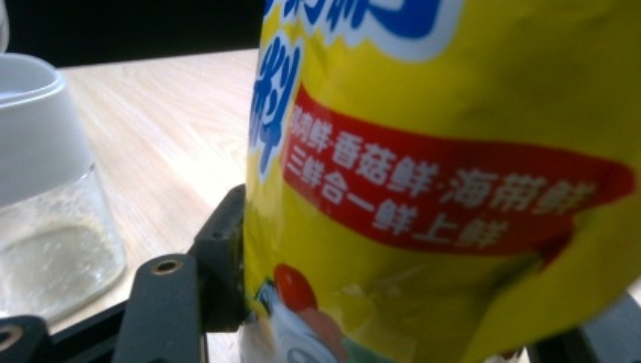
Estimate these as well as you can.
- closest to cam between the point at x=161, y=64 and the point at x=59, y=171? Reply in plain English.
- The point at x=59, y=171 sits closer.
- Tell me the distance from the viewpoint to the point at x=242, y=120. Reply in plain English.
- Maybe 0.362 m.
- Camera distance of the point at x=99, y=333? Reply in plain English.
- Somewhere near 0.071 m.
